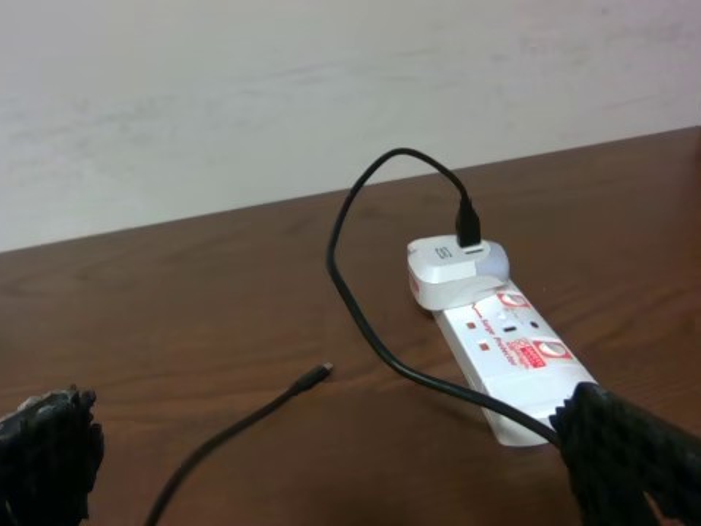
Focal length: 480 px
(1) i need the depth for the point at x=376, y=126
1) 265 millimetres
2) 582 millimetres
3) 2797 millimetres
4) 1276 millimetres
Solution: 2
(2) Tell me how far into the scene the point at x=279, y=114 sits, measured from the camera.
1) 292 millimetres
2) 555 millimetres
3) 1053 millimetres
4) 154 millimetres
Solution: 2
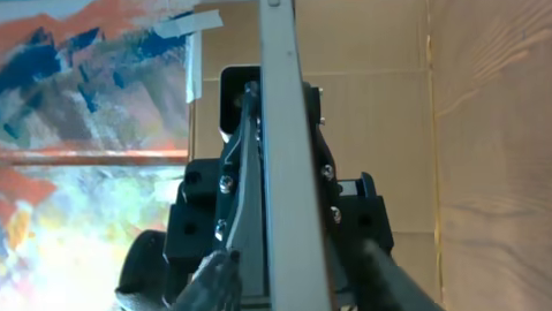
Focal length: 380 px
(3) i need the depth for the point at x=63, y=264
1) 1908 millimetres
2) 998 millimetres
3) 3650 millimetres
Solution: 2
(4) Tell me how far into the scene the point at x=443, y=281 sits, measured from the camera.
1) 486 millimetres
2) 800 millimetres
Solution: 2
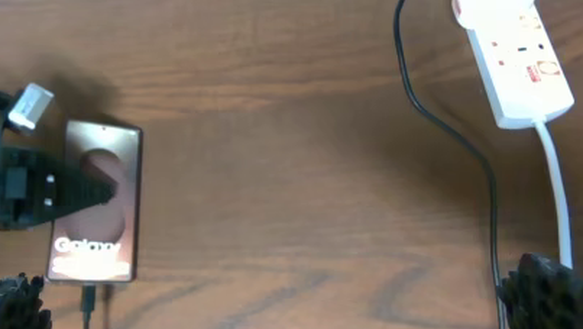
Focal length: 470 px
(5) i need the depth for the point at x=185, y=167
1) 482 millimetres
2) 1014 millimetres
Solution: 1
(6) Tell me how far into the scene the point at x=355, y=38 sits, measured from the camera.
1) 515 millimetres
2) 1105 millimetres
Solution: 1
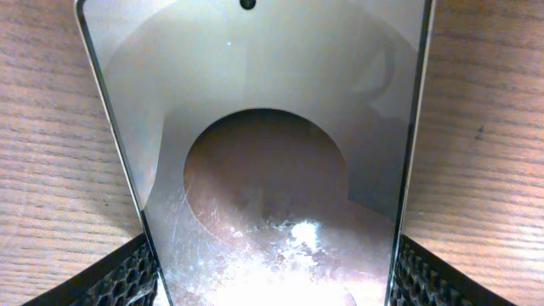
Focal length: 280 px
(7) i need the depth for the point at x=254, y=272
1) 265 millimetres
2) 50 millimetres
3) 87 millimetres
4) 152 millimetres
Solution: 3
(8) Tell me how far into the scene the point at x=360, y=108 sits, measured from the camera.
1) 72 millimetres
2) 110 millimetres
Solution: 1
